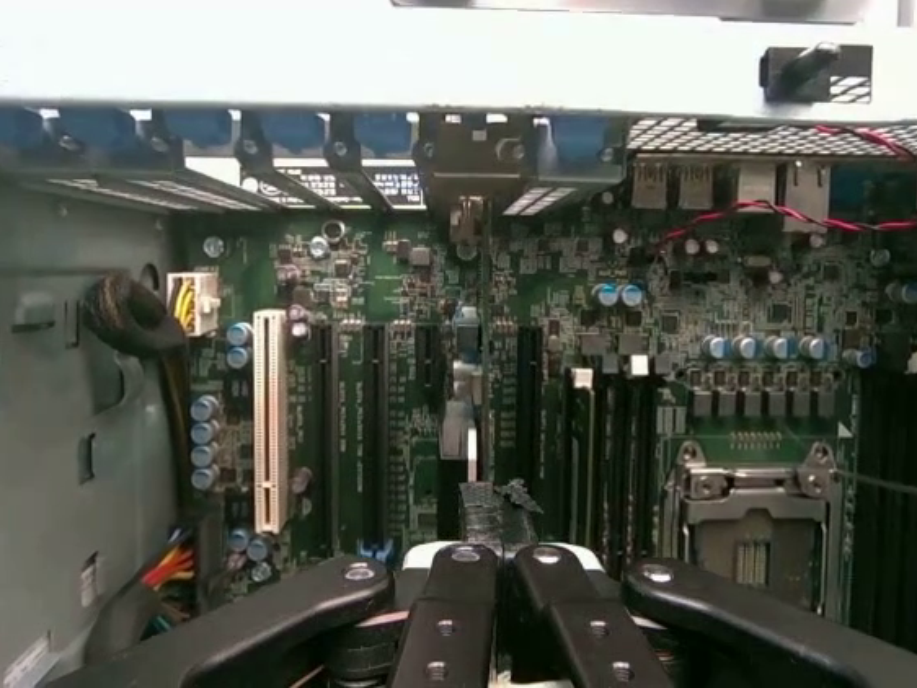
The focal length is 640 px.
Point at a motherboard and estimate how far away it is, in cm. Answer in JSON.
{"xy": [645, 366], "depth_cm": 24.3}
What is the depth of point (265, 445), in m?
0.246
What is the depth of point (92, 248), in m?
0.198
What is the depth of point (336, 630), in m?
0.094
